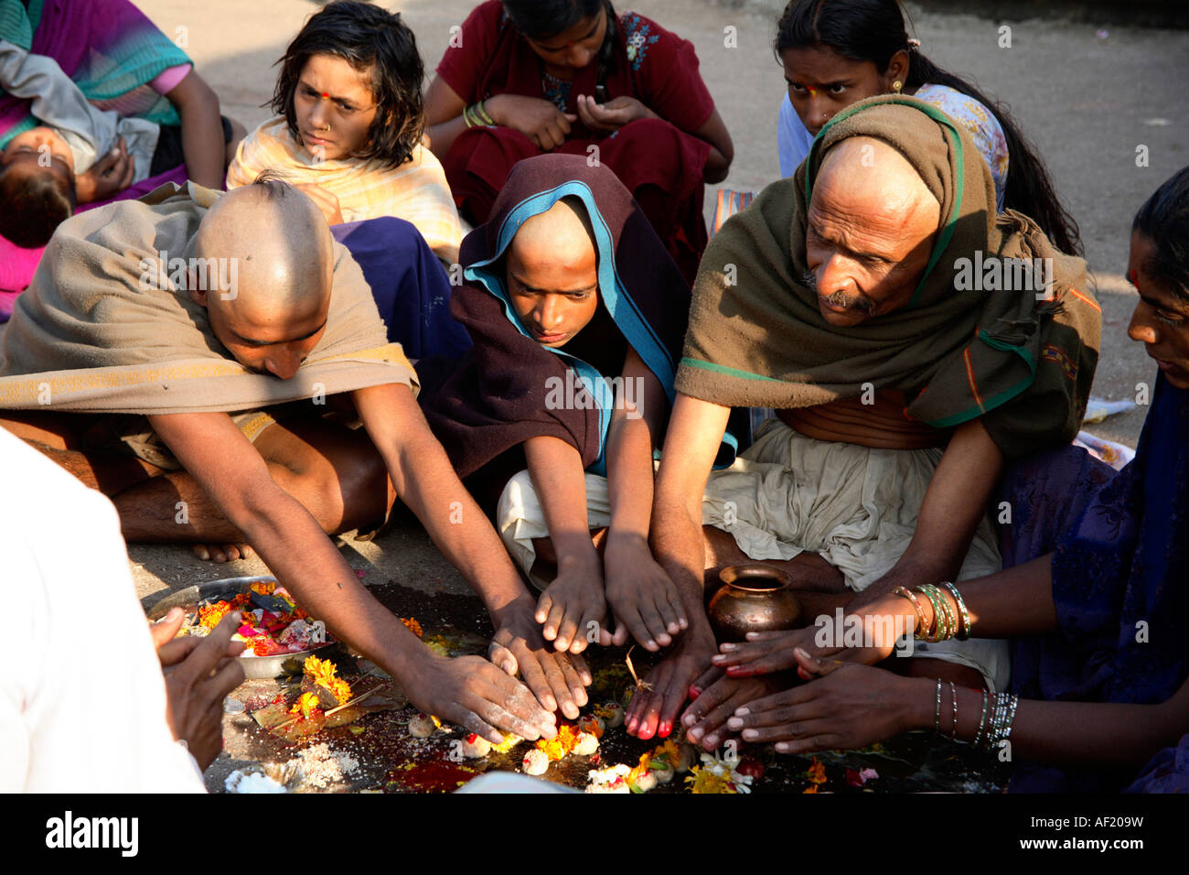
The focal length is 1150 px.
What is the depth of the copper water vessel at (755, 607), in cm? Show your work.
Edges: (707, 607), (801, 607)
Actual span ≈ 28.0 cm
Span in pixels = 801 − 707 = 94 px
Distance = focal length × actual span ÷ span in pixels = 1150 × 28.0 ÷ 94 = 342.6 cm
